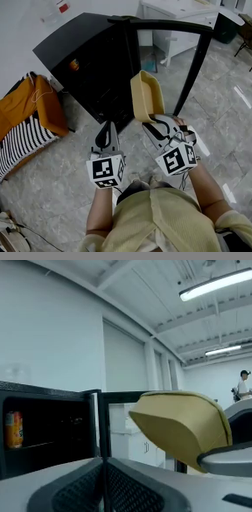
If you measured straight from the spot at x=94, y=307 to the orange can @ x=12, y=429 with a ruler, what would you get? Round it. Straight line: 2.1 m.
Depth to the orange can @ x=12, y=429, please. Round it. Its depth is about 0.3 m.
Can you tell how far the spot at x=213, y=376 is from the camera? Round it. I'd estimate 4.5 m.
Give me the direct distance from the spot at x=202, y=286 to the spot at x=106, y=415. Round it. Straight line: 2.2 m.
